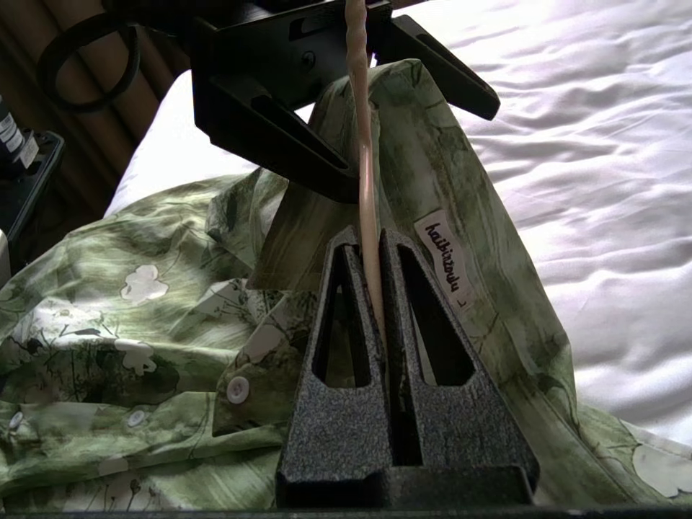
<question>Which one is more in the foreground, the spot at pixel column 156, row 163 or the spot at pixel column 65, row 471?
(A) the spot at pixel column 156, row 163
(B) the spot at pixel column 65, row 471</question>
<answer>(B) the spot at pixel column 65, row 471</answer>
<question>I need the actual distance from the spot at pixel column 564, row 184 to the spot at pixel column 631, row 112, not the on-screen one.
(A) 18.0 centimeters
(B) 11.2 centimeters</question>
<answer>(B) 11.2 centimeters</answer>
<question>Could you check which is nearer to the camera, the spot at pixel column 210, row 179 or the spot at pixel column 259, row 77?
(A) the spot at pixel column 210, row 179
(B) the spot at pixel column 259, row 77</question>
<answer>(B) the spot at pixel column 259, row 77</answer>
